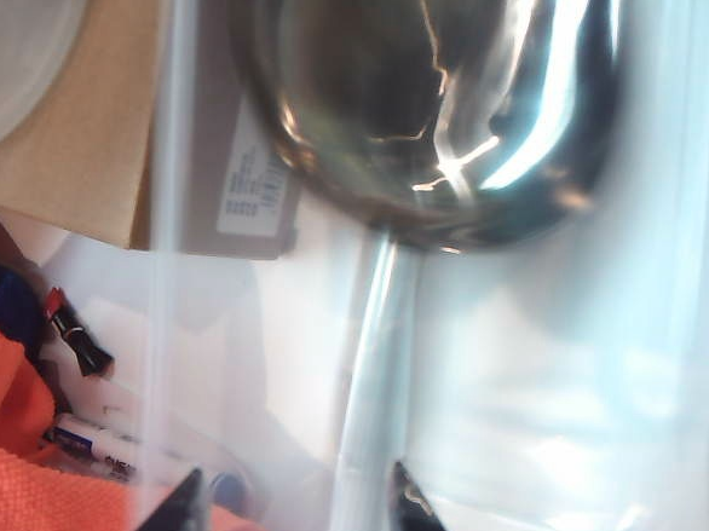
Tell me whether the point at (x=33, y=250) is closer to the camera than the point at (x=264, y=17). (yes/no)

no

Camera-wise, the point at (x=278, y=369) or the point at (x=687, y=259), which is closer?

the point at (x=687, y=259)

What's the depth to the point at (x=74, y=125)? Answer in m.

0.16 meters

distance from camera to the point at (x=200, y=302)? Answer in m.

0.26 meters

The point at (x=53, y=100) is how far from the camera? Answer in m.

0.17 meters

How far is the point at (x=264, y=17) located from the point at (x=74, y=125)? Answer in m.

0.06 meters

